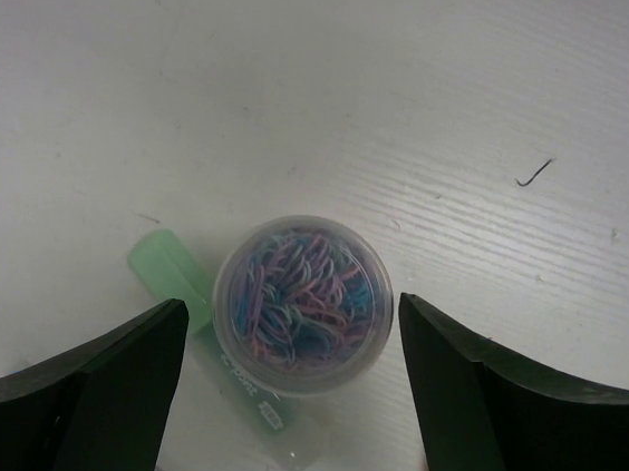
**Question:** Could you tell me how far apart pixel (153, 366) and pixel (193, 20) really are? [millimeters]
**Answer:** around 159 mm

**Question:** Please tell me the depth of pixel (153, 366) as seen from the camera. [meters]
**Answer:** around 0.116 m

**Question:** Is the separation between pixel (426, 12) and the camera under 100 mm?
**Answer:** no

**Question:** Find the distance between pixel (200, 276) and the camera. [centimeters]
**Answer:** around 18.6 cm

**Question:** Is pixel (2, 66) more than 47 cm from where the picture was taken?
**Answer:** no

